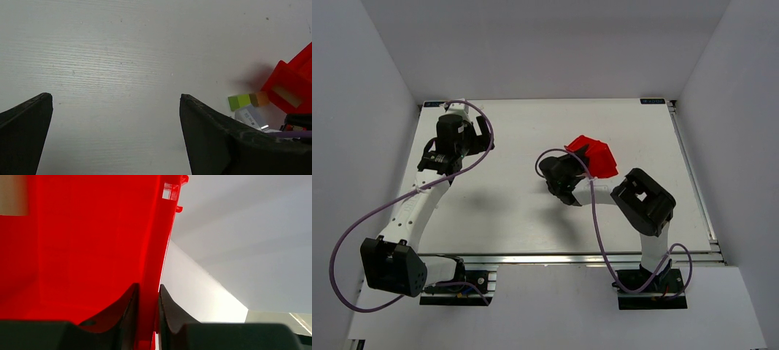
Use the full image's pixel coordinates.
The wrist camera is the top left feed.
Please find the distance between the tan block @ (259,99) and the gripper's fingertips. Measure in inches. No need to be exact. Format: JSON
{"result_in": 15}
